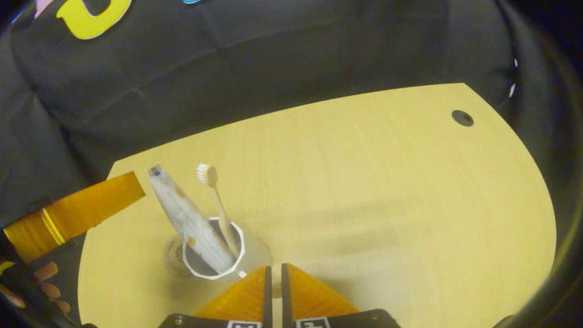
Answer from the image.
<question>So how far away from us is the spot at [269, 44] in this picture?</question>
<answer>45.9 centimetres</answer>
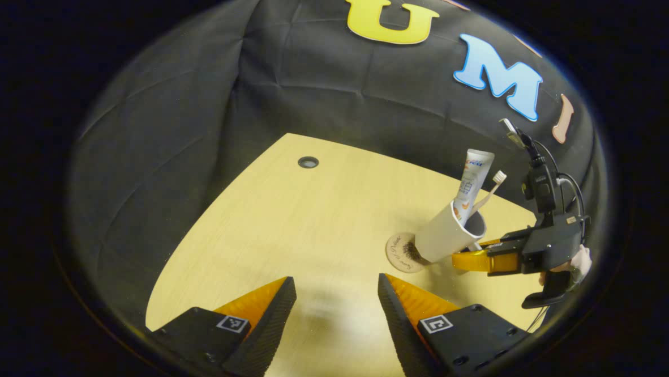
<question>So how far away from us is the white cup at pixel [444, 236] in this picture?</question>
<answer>25.3 centimetres</answer>
